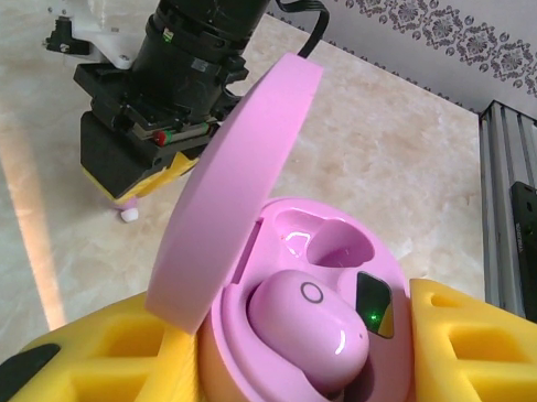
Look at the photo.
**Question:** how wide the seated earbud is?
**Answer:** 1.3 centimeters

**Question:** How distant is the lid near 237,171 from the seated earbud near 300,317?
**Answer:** 2.6 centimeters

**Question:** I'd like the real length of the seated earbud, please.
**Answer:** 2.1 centimeters

